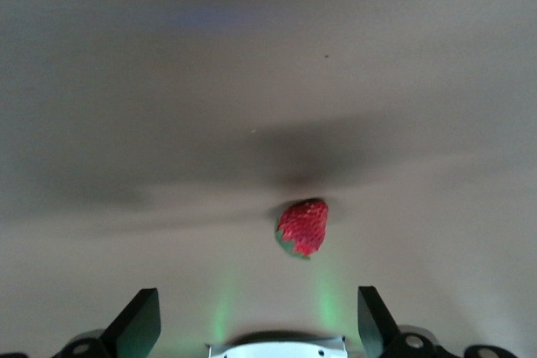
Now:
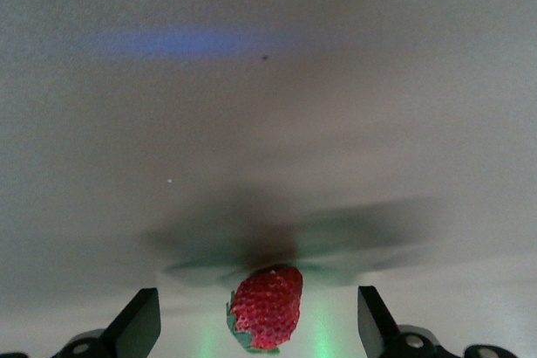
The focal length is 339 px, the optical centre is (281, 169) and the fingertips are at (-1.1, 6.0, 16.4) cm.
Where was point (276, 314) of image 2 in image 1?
[311, 228]
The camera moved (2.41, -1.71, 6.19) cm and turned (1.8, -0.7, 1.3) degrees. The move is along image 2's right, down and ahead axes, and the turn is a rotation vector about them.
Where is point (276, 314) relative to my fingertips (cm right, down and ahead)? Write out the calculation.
Match in image 1: (311, 228)
Lens distortion: small
Without the rotation = (311, 228) rotated by (-1.8, 0.7, -1.3) degrees = (317, 238)
Parallax in y = 238 - 314 = -76 px
Pixels from centre = 238 - 169 = 69 px
Depth = (focal length * move down - pixels from centre * move ahead) / parallax = (339 * (-1.71) - 69 * 6.19) / (-76) = (-579.69 - 427.11) / (-76) = -1006.8 / (-76) = 13.2 cm
Right of the camera = (x - centre x) * depth / focal length = (276 - 281) * 13.2 / 339 = -0.2 cm
Down from the camera = (y - centre y) * depth / focal length = (314 - 169) * 13.2 / 339 = 5.6 cm
Offset = (right, down, depth) - fingertips = (-0.2, 5.6, 13.2) - (-1.1, 6.0, 16.4) = (0.9, -0.4, -3.2) cm
Between the fingers? maybe
